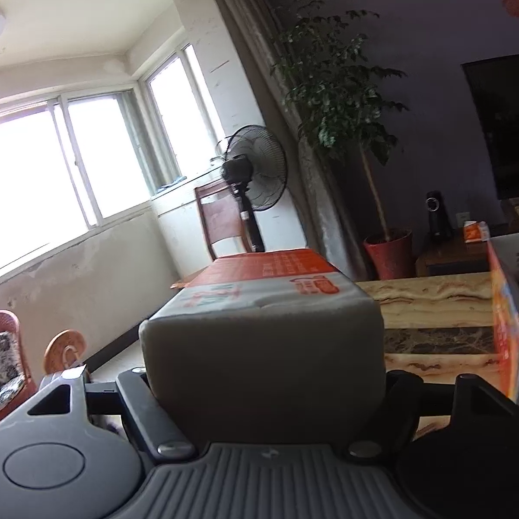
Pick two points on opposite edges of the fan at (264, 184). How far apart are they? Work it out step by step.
True span ~ 26.7 cm
Opposite edges: (235, 197), (286, 175)
Span in the image = sqrt((286 - 235)**2 + (197 - 175)**2) = 56 px
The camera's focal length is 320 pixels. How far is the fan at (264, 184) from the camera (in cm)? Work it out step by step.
Distance = focal length * true span / span in the image = 320 * 26.7 / 56 = 152.6 cm
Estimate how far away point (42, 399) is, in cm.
7.0
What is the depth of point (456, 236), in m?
1.48
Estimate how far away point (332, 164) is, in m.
1.75
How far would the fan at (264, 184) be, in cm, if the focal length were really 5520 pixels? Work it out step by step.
Distance = focal length * true span / span in the image = 5520 * 26.7 / 56 = 2631.9 cm
